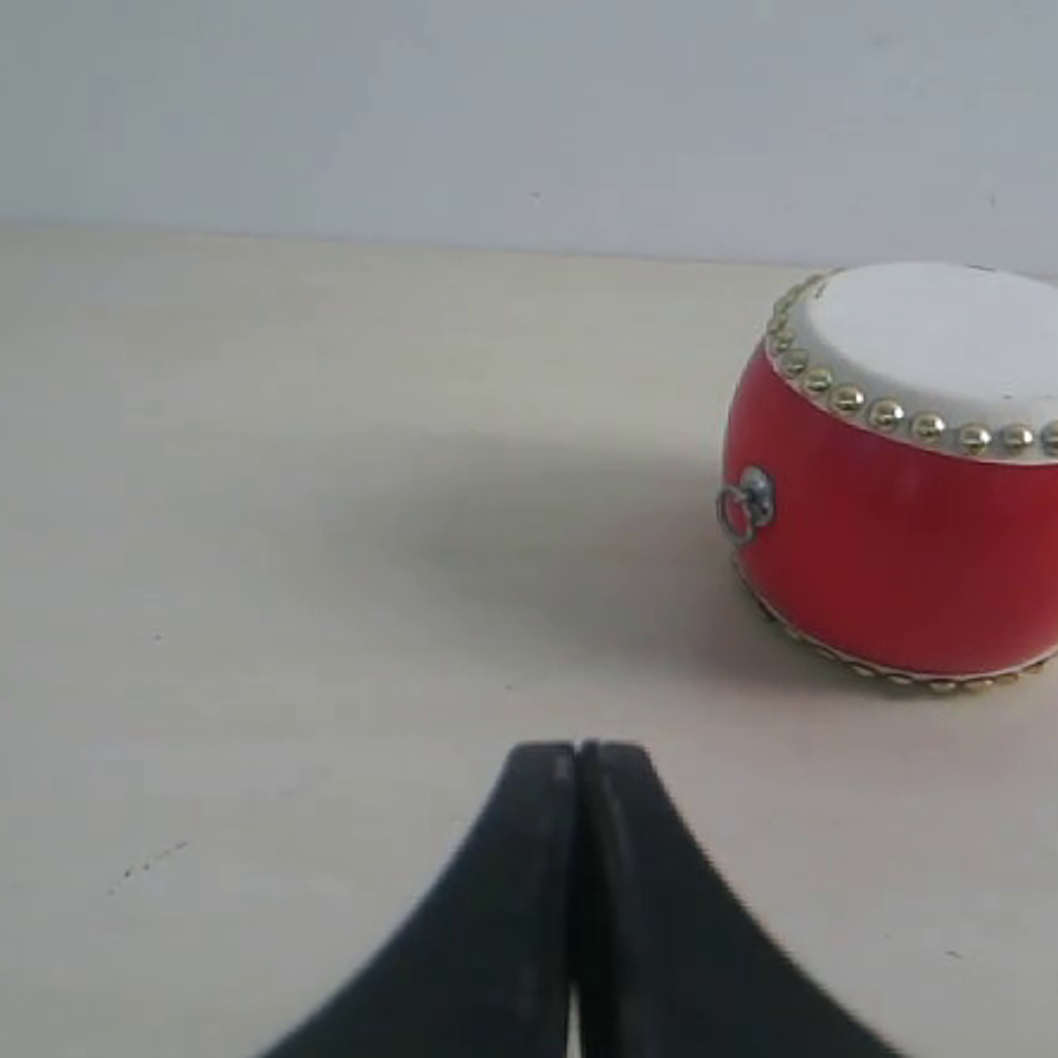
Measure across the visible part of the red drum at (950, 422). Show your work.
True size ~ 14.4 cm
Edge pixels: (887, 677), (988, 272)
Size in the image = sqrt((988 - 887)**2 + (677 - 272)**2) = 417 px
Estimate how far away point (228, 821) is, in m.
0.336
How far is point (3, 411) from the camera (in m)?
0.514
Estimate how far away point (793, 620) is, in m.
0.393
